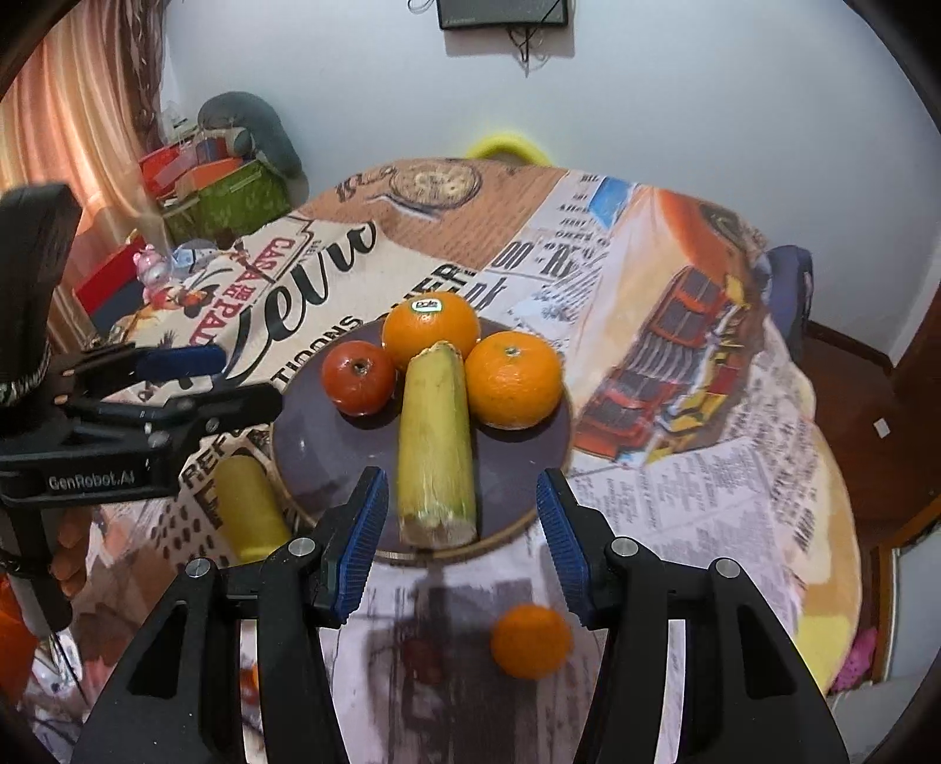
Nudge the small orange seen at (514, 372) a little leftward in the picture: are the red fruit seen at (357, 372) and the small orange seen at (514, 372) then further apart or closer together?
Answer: closer together
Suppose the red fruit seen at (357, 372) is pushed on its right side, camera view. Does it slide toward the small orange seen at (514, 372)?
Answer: no
